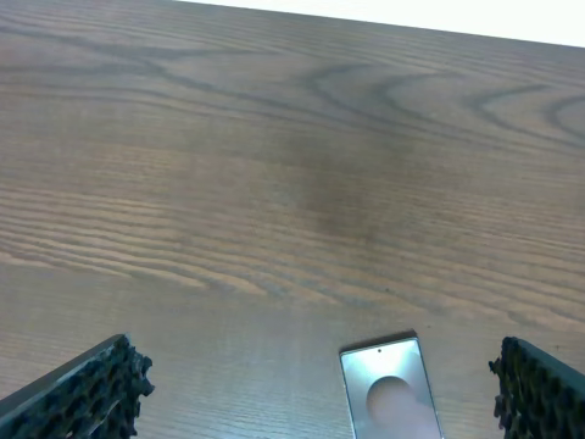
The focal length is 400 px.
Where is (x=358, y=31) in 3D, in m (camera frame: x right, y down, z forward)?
(0.084, -0.236, 0.490)

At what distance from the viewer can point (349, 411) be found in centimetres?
35.9

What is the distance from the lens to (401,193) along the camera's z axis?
420 millimetres

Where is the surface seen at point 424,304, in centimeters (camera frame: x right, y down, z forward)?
(13.2, 8.4, 38.3)

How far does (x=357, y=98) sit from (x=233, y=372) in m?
0.33

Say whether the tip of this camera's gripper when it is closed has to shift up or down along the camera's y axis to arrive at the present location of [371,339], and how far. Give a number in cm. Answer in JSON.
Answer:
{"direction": "down", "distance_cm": 8.2}

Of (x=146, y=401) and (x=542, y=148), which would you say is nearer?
(x=146, y=401)

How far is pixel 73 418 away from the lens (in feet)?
0.24

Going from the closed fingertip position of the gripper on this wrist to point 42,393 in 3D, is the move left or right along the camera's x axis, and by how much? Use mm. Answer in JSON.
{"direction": "left", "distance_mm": 50}

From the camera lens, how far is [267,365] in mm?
376

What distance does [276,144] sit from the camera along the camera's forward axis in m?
0.45

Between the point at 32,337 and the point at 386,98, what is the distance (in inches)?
17.47

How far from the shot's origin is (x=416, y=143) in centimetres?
43.7

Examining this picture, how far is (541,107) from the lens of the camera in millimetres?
442

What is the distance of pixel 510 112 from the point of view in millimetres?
442

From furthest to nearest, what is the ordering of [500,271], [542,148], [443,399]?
[542,148] → [500,271] → [443,399]

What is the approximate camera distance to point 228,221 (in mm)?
422

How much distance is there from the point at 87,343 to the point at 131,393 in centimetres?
35.0

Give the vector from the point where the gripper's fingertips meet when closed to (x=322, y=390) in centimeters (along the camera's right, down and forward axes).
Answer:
(2.0, 12.5, 27.1)

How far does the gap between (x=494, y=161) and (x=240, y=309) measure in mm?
317

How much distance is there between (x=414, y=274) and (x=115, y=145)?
0.35 meters

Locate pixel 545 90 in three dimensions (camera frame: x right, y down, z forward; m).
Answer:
(0.305, -0.156, 0.449)

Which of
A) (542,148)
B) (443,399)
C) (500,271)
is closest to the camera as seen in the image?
(443,399)

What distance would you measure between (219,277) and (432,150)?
10.52 inches

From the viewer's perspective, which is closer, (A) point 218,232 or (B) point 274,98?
(A) point 218,232

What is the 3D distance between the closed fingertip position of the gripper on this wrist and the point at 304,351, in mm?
298

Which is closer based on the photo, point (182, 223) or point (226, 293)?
point (226, 293)
